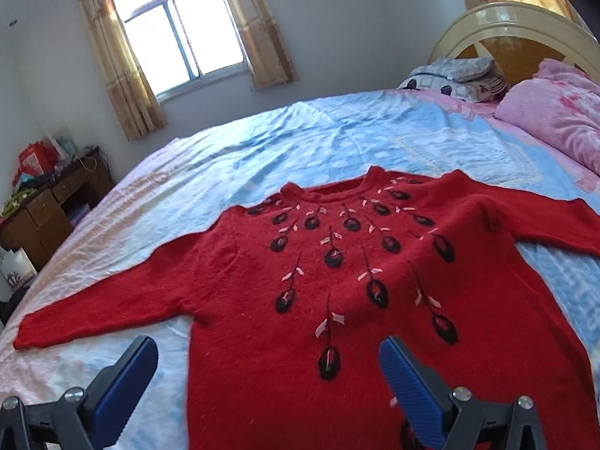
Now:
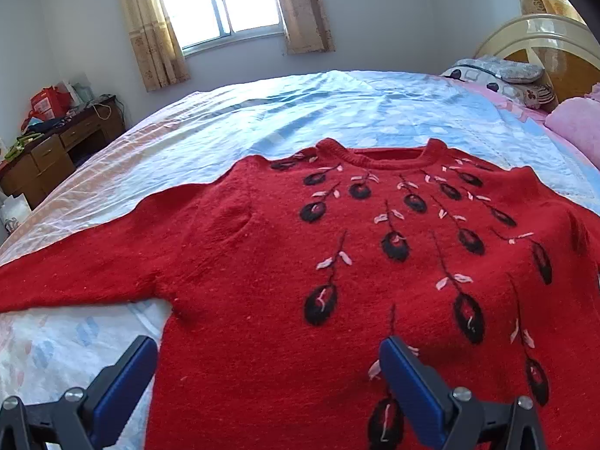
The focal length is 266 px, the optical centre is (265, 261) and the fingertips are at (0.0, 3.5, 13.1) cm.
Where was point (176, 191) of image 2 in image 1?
[180, 240]
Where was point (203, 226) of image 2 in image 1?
[206, 263]
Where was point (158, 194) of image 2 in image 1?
[167, 244]
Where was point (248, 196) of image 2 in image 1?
[234, 239]
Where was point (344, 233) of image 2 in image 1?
[299, 255]
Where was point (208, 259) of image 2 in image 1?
[212, 284]
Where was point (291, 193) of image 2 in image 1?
[263, 232]
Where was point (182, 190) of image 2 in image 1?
[184, 239]
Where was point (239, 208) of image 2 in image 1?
[229, 248]
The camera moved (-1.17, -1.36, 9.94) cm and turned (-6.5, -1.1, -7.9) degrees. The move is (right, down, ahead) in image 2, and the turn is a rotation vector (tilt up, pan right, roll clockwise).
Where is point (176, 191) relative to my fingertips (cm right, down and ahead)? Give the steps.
Same point in image 1: (180, 240)
Lens distortion: too large to triangulate
Depth by eye ≈ 27.2 cm
Right of the camera ≈ -9.8 cm
Down from the camera ≈ -7.7 cm
From the fingertips = (right, down, depth) - fingertips = (-9.8, -7.7, 27.2) - (0.0, 3.5, 13.1) = (-9.8, -11.2, 14.1) cm
Between the fingers? no
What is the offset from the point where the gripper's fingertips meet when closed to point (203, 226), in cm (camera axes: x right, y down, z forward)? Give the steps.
Same point in image 1: (206, 263)
Lens distortion: small
With the camera's turn undone = (206, 263) rotated by (6.5, 1.1, 7.9) degrees = (213, 225)
Shift in x = 213 - 203 = 10 px
Pixels from centre = 213 - 265 = -52 px
Depth = (focal length * move right - pixels from centre * move ahead) / shift = (266 * (-1.17) - (-52) * 9.94) / 10 = (-311.22 - (-516.88)) / 10 = 205.66 / 10 = 20.6 cm
Right of the camera = (x - centre x) * depth / focal length = (203 - 265) * 20.6 / 266 = -4.8 cm
Down from the camera = (y - centre y) * depth / focal length = (226 - 261) * 20.6 / 266 = -2.7 cm
From the fingertips = (right, down, depth) - fingertips = (-4.8, -2.7, 20.6) - (0.0, 3.5, 13.1) = (-4.8, -6.2, 7.5) cm
Between the fingers? no
